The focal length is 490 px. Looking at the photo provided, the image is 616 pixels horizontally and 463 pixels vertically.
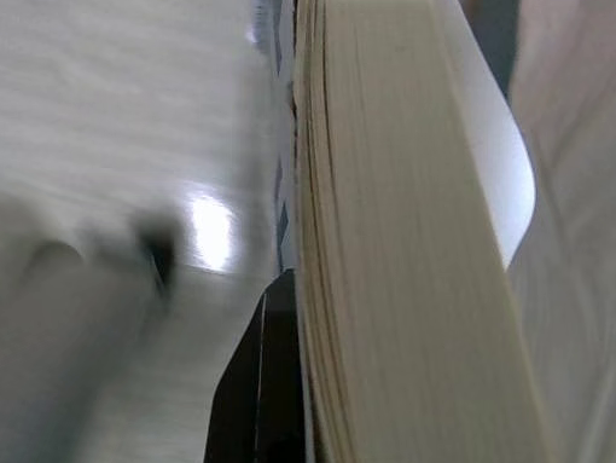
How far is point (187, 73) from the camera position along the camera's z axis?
2.038ft

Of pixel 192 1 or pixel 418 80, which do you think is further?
pixel 192 1

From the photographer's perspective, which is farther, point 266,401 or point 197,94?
point 197,94

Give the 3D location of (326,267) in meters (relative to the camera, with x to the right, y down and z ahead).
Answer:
(0.002, 0.005, 0.067)

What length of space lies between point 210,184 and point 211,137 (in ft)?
0.204

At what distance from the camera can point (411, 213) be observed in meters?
0.071

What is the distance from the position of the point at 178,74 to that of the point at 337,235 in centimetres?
61.3

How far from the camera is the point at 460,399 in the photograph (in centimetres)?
6.4

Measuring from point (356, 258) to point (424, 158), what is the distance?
1.9cm

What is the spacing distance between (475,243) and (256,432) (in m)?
0.040

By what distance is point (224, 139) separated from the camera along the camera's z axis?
0.635 metres

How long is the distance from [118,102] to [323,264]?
0.617m

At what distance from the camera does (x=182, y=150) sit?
62.7 centimetres

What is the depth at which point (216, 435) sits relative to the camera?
68 millimetres

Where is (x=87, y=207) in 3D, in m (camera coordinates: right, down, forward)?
(-0.284, -0.031, 0.609)

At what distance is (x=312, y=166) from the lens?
7.2 cm

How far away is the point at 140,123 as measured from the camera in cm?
61.6

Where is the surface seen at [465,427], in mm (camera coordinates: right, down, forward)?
(20, 25, 63)

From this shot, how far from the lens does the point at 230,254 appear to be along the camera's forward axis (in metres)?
0.644

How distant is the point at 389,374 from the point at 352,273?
1.4 cm

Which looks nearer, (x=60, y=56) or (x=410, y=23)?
(x=410, y=23)
